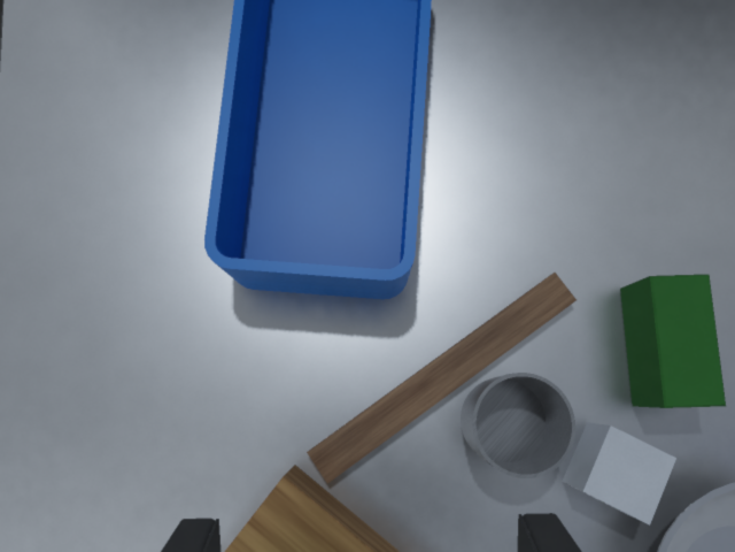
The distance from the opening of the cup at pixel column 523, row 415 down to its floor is 0.04m.
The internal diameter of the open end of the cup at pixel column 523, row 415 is 0.04m.
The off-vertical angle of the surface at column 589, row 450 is 0 degrees.
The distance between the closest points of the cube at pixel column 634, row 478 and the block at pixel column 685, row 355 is 0.02m.
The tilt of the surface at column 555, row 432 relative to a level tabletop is 89 degrees.
